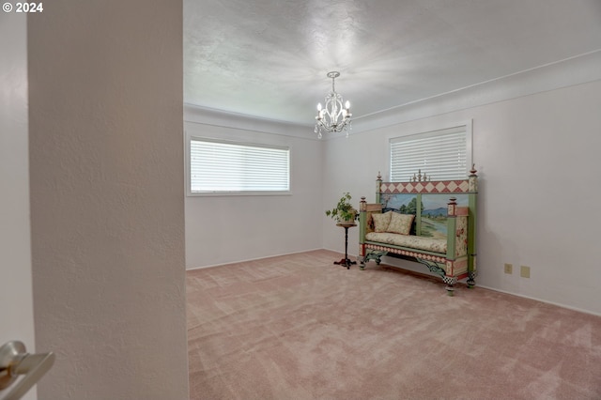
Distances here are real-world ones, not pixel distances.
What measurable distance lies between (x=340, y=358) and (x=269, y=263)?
112 inches

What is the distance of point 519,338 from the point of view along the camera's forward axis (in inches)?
88.8

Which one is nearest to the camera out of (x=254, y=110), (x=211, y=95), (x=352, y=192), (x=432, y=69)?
(x=432, y=69)

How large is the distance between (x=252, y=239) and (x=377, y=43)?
12.1 ft

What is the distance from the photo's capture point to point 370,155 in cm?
490

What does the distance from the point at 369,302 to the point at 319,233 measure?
2.98 metres

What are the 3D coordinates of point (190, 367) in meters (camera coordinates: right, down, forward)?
(-0.77, 1.17, 1.89)

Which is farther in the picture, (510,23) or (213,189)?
(213,189)

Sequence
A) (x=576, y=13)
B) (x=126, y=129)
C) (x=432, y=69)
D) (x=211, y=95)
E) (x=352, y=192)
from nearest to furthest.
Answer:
(x=126, y=129)
(x=576, y=13)
(x=432, y=69)
(x=211, y=95)
(x=352, y=192)

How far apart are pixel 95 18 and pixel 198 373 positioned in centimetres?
199

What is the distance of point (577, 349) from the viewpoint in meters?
2.09

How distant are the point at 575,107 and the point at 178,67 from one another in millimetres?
3883

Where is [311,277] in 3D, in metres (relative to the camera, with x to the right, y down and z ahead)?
(0.16, 1.11, 3.90)

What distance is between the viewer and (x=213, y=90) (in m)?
3.57

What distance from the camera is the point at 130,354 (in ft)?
2.71

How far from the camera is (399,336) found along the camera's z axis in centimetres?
229

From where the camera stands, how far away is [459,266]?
3371 millimetres

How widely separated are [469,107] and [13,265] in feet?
14.5

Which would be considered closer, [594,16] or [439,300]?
[594,16]

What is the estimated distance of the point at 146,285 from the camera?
0.86m

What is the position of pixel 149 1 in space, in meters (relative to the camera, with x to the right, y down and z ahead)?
(-0.47, -0.62, 0.84)

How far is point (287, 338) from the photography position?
2262mm
